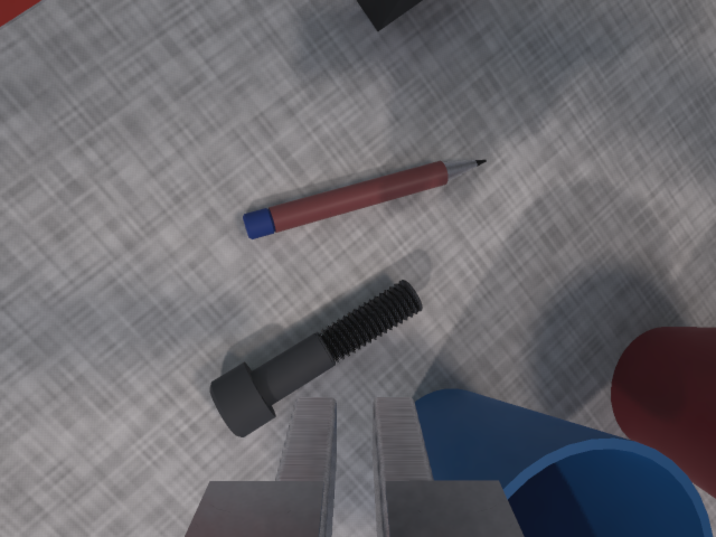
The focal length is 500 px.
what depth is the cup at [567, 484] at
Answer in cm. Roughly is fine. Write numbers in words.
twenty centimetres
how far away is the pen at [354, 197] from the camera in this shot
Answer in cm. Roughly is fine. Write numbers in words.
twenty-one centimetres
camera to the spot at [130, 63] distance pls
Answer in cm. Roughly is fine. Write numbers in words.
nineteen centimetres
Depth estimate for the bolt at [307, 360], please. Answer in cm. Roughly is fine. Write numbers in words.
nineteen centimetres
